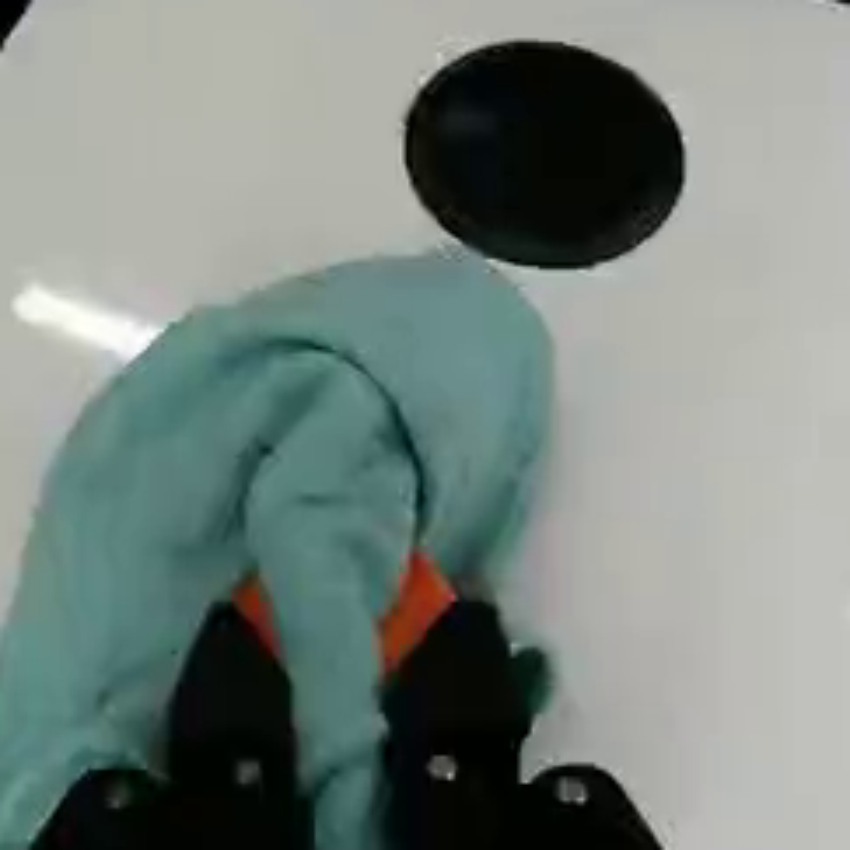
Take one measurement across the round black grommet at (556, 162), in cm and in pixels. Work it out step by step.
True span ≈ 9.0 cm
Opposite edges: (417, 93), (667, 218)
Span in the image = √((667 - 417)² + (218 - 93)²) = 280 px
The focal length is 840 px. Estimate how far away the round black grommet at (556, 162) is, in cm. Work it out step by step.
Depth = focal length · true span / span in the image = 840 · 9.0 / 280 = 27.0 cm
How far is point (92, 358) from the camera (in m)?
0.24
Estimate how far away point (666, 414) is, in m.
0.24
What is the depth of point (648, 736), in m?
0.20
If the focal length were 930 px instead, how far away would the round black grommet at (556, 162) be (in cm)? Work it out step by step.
Depth = focal length · true span / span in the image = 930 · 9.0 / 280 = 29.9 cm
